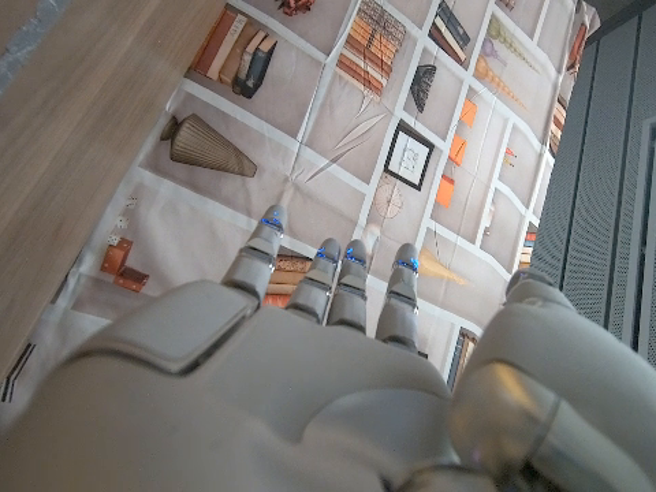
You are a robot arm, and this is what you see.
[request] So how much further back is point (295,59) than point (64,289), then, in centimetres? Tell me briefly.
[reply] The depth of point (295,59) exceeds that of point (64,289) by 13.0 centimetres.
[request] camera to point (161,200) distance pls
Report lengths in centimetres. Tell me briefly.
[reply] In this image, the depth of point (161,200) is roughly 44.5 centimetres.
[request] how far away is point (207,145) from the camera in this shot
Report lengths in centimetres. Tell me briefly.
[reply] The camera sees point (207,145) at a depth of 47.1 centimetres.
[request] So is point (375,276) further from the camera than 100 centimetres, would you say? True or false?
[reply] false
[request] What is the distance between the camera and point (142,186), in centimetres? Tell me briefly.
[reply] The z-distance from the camera to point (142,186) is 43.9 centimetres.
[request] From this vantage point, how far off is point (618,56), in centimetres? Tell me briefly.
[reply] From the viewpoint of this photo, point (618,56) is 166.3 centimetres away.
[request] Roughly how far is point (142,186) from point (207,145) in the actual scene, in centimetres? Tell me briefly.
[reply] The real-world distance between point (142,186) and point (207,145) is approximately 10.2 centimetres.
